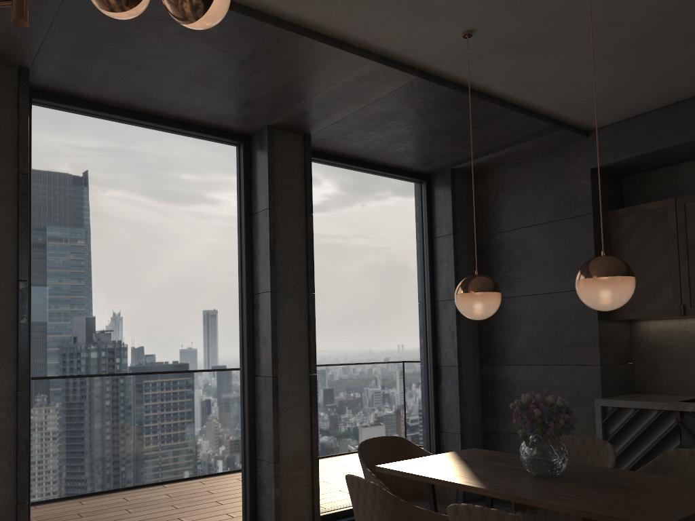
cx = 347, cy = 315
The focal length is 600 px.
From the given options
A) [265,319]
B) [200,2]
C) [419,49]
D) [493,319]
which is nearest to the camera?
[200,2]

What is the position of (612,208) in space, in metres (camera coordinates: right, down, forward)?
(2.17, -0.87, 4.91)

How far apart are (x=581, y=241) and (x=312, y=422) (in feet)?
8.42

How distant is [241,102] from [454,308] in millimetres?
2600

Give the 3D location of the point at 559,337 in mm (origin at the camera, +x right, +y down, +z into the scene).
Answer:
(1744, 182, 4927)

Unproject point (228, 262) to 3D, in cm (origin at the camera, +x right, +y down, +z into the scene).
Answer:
(-87, -39, 438)

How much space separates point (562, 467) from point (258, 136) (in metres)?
3.08

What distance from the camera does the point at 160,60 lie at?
3318mm

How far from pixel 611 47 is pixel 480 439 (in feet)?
11.2

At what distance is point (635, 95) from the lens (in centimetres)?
410

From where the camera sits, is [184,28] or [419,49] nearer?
[184,28]

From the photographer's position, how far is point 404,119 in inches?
168

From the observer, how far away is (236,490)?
4.30m

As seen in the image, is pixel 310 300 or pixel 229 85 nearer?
pixel 229 85

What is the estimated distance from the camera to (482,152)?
5062mm

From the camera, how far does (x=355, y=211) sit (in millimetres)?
5139

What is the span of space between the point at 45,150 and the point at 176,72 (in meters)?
0.97

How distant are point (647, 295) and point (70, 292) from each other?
4.05 meters

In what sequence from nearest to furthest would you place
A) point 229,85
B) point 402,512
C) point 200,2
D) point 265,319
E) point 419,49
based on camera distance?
point 200,2, point 402,512, point 419,49, point 229,85, point 265,319

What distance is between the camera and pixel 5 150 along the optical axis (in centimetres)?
330

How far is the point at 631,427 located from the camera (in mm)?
4365

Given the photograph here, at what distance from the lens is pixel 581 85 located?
12.8 feet

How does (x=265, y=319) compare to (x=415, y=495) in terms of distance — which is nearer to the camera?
(x=415, y=495)
